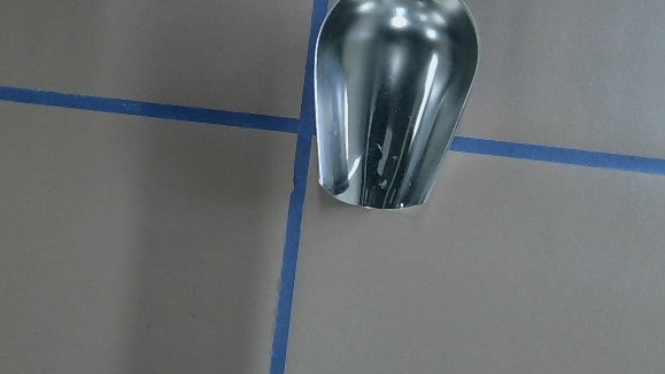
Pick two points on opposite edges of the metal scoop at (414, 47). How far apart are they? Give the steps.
Physical size ≈ 9.4 cm
Edges: (317, 47), (477, 47)
Size in the image = 477 − 317 = 160 px
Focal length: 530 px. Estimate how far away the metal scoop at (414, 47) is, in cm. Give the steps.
Distance = focal length × physical size / size in the image = 530 × 9.4 / 160 = 31.1 cm
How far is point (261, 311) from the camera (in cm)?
36.5
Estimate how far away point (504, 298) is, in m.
0.356
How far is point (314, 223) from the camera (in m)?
0.362
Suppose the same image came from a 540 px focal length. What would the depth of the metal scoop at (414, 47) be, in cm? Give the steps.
Distance = focal length × physical size / size in the image = 540 × 9.4 / 160 = 31.7 cm
